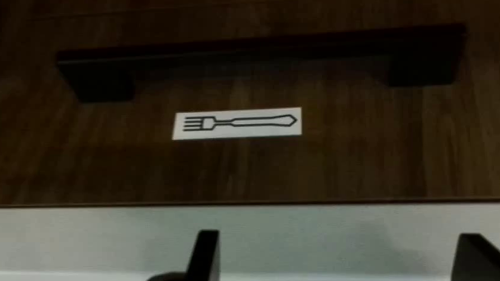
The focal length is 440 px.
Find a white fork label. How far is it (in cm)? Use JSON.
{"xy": [236, 123], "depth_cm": 24.1}
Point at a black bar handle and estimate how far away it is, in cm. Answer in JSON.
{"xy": [262, 47], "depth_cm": 23.0}
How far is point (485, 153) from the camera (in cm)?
20.8
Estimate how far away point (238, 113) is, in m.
0.244
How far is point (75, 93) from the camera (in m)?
0.259
